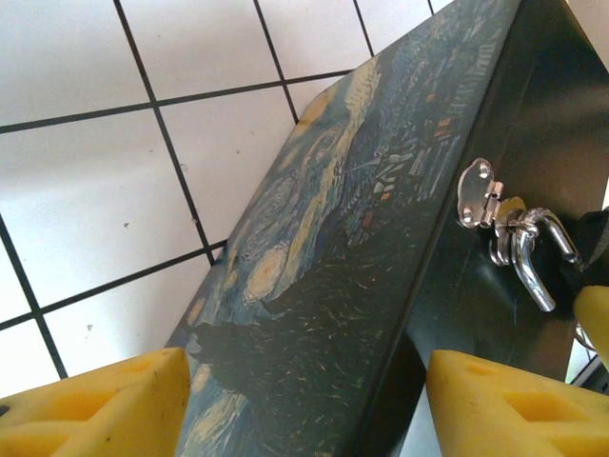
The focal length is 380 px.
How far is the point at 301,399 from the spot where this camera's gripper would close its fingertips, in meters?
0.019

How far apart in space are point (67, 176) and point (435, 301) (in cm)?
21.3

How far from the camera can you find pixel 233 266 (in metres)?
0.218

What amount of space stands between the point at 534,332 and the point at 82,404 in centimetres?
13.5

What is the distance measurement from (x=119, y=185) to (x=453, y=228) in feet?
0.653

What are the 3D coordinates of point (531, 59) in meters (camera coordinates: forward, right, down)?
(0.135, 0.083, -0.062)

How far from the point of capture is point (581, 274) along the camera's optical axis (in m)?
0.128

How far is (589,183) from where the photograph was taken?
16.0 cm

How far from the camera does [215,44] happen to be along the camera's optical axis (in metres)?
0.266

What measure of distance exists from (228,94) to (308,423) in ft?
0.759

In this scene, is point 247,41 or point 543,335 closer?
point 543,335

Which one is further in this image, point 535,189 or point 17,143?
point 17,143

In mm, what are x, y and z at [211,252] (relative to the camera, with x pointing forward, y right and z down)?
(253, -61, 15)

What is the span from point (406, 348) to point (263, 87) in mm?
240

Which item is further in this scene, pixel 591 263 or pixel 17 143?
pixel 17 143

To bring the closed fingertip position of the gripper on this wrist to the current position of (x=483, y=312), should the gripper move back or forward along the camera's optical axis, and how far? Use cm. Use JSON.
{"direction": "forward", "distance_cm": 2.0}

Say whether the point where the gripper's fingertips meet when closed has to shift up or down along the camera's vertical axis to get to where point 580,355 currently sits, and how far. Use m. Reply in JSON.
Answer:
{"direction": "down", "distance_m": 0.122}

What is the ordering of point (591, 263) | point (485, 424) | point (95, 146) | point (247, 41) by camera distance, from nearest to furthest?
point (485, 424)
point (591, 263)
point (95, 146)
point (247, 41)

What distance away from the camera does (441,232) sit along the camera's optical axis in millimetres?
104

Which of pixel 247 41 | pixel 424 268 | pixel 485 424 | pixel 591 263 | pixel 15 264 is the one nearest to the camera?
pixel 485 424

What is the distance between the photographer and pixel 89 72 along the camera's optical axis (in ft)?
0.743

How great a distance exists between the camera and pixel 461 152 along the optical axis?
113mm

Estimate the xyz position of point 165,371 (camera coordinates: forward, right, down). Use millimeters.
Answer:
(80, -29, 30)

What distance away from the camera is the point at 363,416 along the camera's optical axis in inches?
3.43

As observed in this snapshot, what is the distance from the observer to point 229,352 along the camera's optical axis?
15.8 cm

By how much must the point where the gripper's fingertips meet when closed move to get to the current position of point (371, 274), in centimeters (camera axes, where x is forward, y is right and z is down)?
(2.0, 1.9, -2.1)

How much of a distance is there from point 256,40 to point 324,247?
20.6 centimetres
